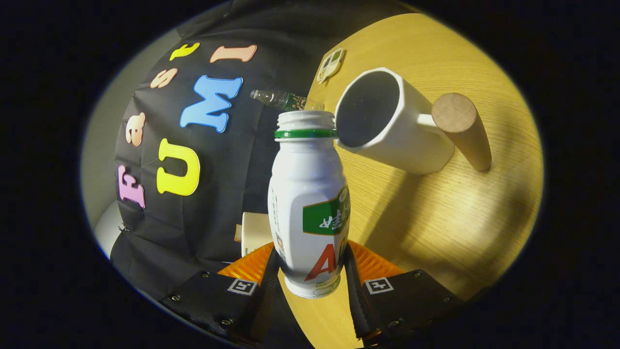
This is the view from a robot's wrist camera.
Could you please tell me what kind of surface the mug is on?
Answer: A light wooden surface
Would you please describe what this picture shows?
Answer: A gripper with orange and black fingers holds a small white bottle with a green band, with a white mug and colourful letters on black cloth behind it.
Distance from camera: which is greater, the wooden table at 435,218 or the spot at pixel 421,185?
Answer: The spot at pixel 421,185 is the more distant one.
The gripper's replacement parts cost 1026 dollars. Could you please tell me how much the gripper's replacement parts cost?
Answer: 1026 dollars
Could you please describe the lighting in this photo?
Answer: Dim and warm, with dark shadows
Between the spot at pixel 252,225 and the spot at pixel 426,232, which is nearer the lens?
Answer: Closer: the spot at pixel 426,232
